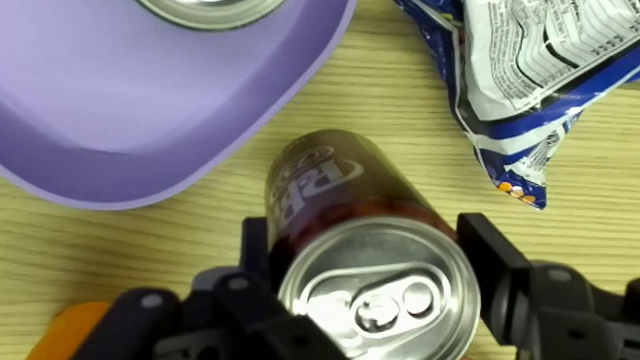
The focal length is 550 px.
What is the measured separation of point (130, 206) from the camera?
0.226 meters

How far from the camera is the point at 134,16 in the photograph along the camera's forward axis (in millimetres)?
231

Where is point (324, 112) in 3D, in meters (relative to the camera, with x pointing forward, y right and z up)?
(0.261, 0.001, 0.031)

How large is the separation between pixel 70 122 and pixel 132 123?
2.7 centimetres

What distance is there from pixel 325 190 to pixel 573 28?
12.7 centimetres

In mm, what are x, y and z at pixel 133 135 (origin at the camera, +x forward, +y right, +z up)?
(246, -85, 20)

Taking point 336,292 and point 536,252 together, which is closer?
point 336,292

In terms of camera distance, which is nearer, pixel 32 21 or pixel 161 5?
pixel 161 5

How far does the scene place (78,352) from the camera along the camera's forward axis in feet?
0.318

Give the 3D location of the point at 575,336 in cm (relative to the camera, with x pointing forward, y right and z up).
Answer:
(10.2, 4.4, -2.8)

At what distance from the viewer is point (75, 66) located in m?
0.232

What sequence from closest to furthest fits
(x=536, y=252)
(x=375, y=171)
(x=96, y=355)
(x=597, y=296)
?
(x=96, y=355)
(x=597, y=296)
(x=375, y=171)
(x=536, y=252)

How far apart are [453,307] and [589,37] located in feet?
0.435

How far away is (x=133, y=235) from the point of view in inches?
10.34

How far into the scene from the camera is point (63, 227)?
0.836ft

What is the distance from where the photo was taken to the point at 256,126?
227 mm

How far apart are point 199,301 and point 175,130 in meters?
0.142

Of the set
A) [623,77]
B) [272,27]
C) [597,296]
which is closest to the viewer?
[597,296]

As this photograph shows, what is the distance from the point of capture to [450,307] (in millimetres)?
140

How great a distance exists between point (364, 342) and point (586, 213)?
8.33 inches

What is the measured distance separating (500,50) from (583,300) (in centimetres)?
11.9

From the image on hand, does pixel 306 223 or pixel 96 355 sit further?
pixel 306 223

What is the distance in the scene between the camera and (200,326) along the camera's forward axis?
0.115 m
